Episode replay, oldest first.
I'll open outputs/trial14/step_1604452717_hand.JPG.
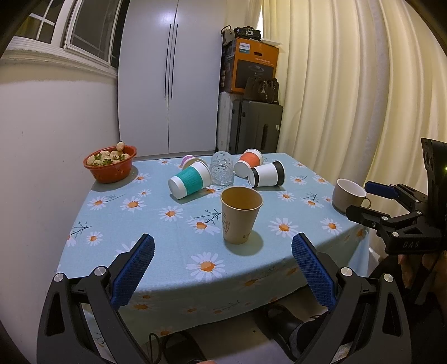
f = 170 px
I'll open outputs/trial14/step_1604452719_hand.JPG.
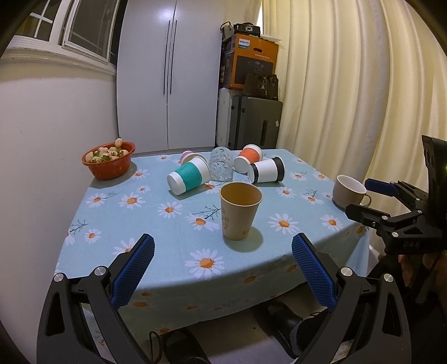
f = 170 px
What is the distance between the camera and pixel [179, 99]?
1459 mm

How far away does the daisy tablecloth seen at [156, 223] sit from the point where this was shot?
318 mm

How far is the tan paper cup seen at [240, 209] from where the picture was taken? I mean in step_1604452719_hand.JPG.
255 mm

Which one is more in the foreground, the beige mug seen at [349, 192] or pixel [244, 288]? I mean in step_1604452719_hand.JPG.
pixel [244, 288]

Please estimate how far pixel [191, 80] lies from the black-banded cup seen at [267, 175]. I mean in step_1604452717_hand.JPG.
1423 mm

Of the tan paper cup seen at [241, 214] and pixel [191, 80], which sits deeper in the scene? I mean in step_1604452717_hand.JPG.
pixel [191, 80]

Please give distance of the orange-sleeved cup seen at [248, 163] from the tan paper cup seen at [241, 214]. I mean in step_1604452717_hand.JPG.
282 mm

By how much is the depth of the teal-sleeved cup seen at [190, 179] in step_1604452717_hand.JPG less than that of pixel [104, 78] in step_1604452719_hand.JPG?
515 mm

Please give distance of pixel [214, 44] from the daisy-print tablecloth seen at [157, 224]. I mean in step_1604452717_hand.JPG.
1731 mm

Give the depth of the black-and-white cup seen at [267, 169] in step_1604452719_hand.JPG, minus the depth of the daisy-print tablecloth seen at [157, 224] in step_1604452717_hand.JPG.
128 mm

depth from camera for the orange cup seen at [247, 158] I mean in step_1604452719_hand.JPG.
508 mm

